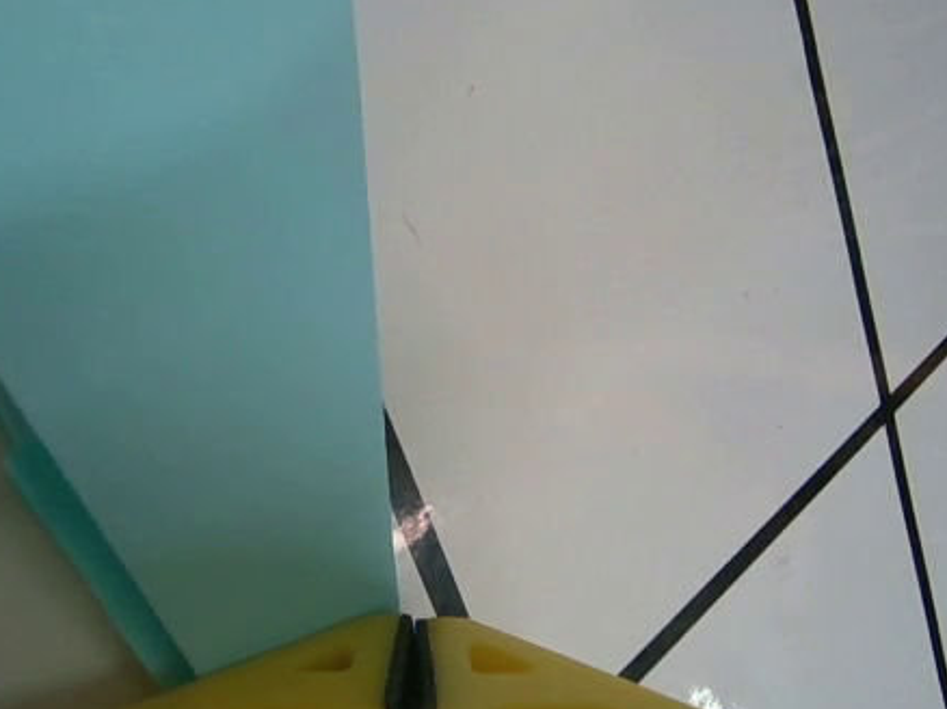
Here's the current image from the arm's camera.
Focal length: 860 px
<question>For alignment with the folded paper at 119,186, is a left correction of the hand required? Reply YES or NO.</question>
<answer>YES</answer>
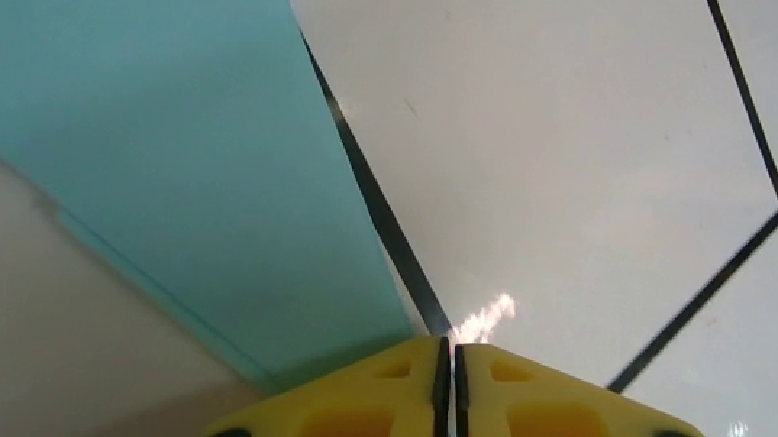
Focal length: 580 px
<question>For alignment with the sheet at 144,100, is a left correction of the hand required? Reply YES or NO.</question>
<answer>YES</answer>
